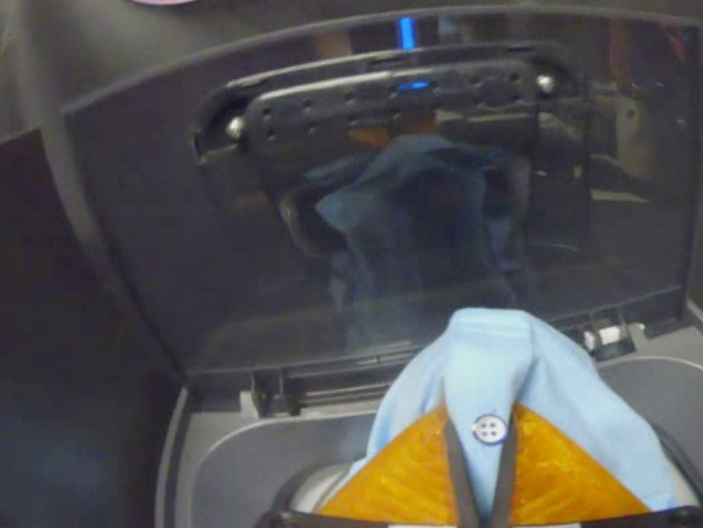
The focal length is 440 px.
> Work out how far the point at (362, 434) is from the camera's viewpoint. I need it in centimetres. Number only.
25.5
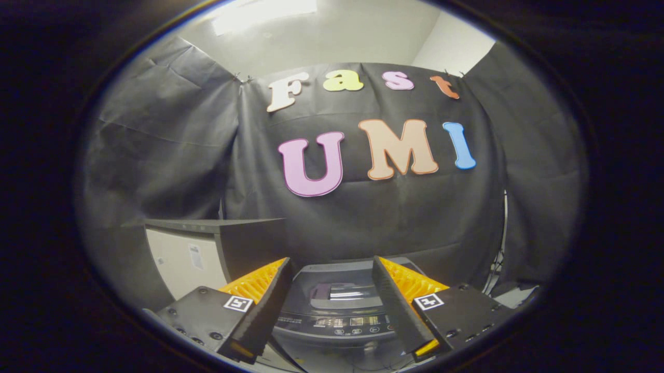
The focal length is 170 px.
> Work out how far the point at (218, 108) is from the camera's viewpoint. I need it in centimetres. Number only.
59.1
